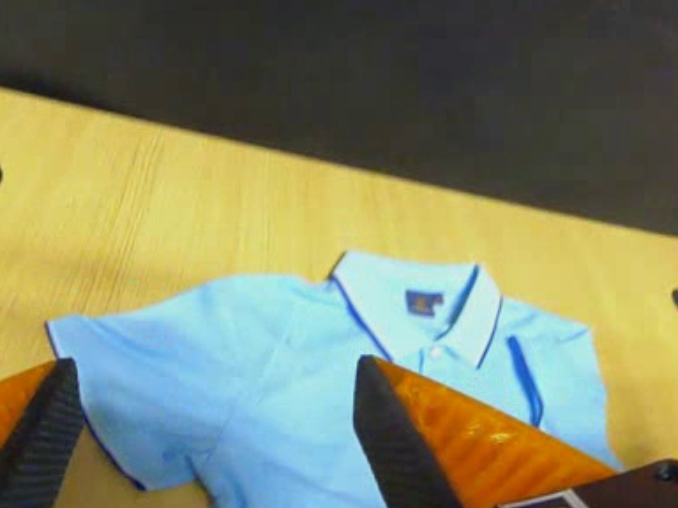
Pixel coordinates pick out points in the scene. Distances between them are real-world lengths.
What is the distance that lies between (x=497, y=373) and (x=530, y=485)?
408 millimetres

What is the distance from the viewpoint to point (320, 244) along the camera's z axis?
0.539 meters

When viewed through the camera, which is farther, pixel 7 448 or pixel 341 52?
pixel 341 52

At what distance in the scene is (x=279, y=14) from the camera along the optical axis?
46.5 centimetres

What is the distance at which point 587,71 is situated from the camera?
1.673ft

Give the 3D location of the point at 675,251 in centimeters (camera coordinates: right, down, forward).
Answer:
(52.1, 2.3, 76.3)

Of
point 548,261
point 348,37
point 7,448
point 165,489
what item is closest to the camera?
point 7,448

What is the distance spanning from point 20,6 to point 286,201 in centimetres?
35.1

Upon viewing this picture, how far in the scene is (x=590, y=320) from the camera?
0.589 metres

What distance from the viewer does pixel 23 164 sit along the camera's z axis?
46.9 cm

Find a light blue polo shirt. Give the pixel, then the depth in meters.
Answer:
(309, 491), 0.357 meters

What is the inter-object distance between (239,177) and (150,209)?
0.358 feet

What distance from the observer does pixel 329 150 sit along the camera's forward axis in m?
0.613

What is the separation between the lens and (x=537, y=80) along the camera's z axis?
52.9cm

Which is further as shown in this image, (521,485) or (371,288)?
(371,288)

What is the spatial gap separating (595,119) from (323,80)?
1.000ft

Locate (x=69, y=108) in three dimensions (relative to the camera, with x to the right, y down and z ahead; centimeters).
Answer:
(-29.1, -17.5, 54.2)

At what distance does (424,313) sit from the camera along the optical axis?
1.673ft
